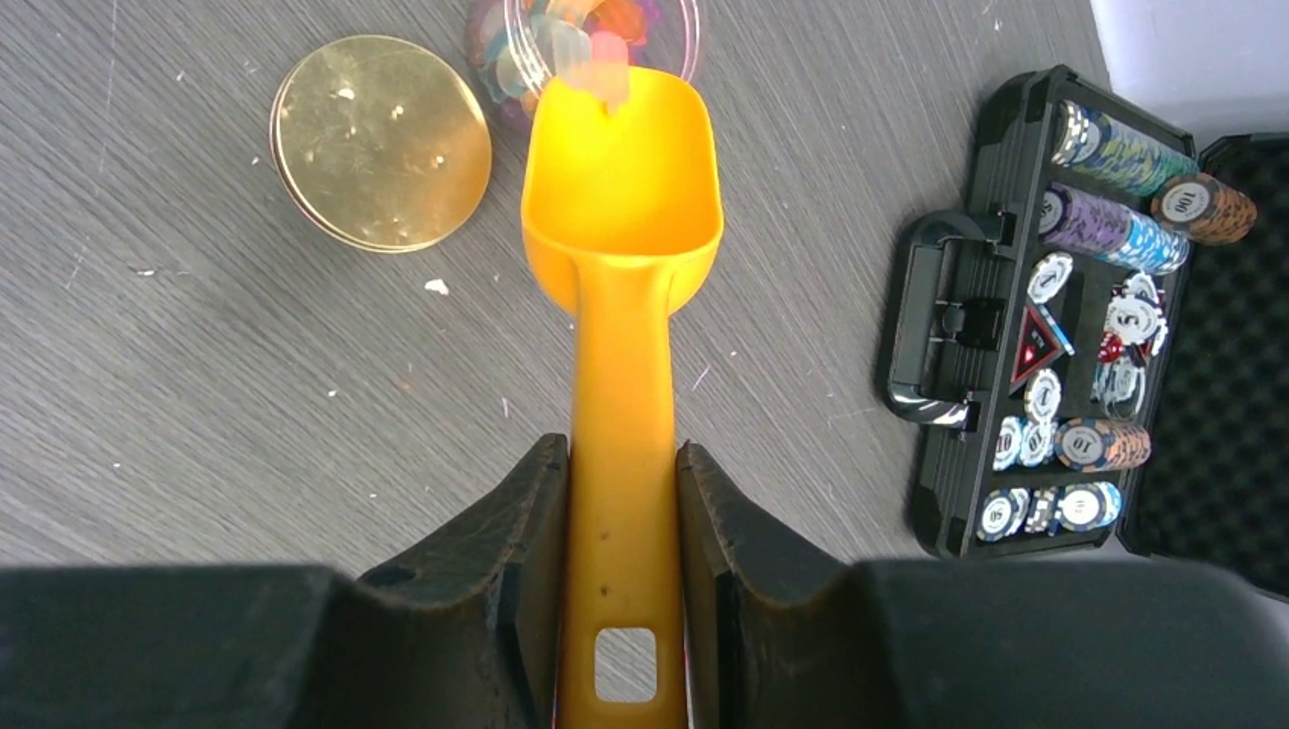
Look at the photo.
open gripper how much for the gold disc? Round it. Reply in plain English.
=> Edge to edge, the gold disc spans 3 inches.
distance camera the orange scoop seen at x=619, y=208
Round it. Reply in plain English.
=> Seen from the camera, the orange scoop seen at x=619, y=208 lies at a depth of 8 inches.
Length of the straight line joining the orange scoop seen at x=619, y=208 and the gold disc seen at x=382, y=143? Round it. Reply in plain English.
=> The Euclidean distance from the orange scoop seen at x=619, y=208 to the gold disc seen at x=382, y=143 measures 4 inches.
